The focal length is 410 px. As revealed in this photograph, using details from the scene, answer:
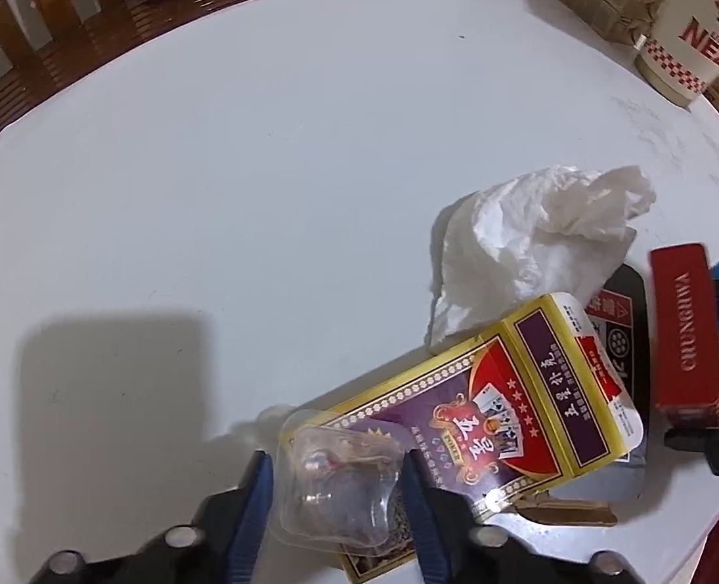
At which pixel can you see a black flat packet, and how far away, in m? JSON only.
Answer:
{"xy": [620, 325], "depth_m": 0.139}

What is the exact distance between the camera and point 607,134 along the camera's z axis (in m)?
0.220

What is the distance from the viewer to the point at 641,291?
0.482 ft

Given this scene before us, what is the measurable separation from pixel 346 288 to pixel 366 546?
99mm

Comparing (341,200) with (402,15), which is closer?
(341,200)

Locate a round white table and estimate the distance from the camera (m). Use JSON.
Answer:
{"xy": [209, 194], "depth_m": 0.180}

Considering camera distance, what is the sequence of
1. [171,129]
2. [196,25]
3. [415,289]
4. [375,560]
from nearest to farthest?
[375,560] → [415,289] → [171,129] → [196,25]

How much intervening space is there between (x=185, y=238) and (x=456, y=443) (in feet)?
0.465

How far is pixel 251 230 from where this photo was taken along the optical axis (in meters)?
0.173

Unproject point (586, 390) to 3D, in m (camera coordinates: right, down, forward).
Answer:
(0.072, 0.028, 0.110)

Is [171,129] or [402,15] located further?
[402,15]

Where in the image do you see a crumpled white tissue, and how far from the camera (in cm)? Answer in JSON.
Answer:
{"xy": [531, 240], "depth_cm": 14.9}

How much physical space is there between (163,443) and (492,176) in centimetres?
19.5

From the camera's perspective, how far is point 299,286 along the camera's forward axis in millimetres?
164

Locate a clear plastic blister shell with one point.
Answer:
(341,489)

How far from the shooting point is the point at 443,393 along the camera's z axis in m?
0.131

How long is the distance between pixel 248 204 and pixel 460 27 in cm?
21.9

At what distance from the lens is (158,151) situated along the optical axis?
0.190m

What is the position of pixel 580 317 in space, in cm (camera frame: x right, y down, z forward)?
(7.6, 0.6, 12.3)

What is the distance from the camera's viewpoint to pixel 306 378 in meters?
0.150

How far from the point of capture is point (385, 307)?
0.534ft
